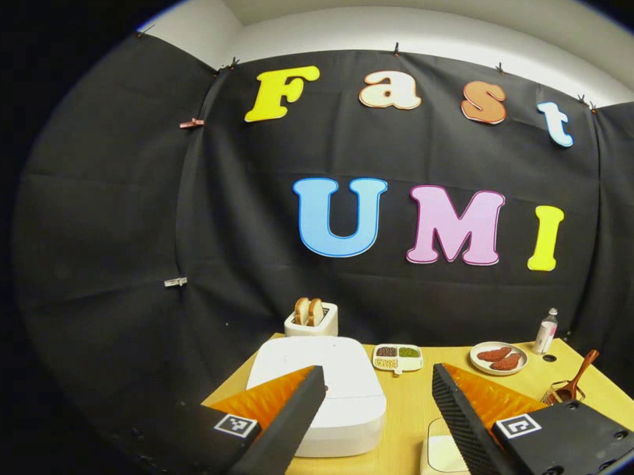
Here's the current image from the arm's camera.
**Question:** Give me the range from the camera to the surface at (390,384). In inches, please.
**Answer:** 21.5 in.

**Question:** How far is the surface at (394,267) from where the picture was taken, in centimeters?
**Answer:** About 84.0 cm from the camera.

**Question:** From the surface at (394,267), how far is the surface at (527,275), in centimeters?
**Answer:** Roughly 54.4 cm in a straight line.

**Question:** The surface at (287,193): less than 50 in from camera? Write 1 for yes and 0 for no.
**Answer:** 1

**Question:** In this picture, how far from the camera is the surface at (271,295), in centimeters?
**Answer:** Somewhere near 95.6 cm.

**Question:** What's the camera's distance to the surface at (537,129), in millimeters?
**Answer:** The depth is 614 mm.

